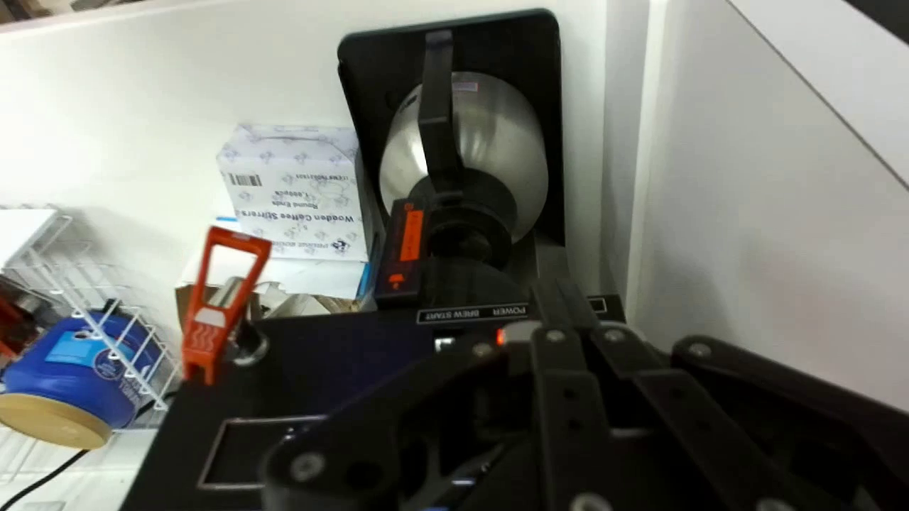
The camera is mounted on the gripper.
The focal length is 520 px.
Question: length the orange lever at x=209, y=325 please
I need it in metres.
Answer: approximately 0.060 m

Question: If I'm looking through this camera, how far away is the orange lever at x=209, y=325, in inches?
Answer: approximately 8.5 in

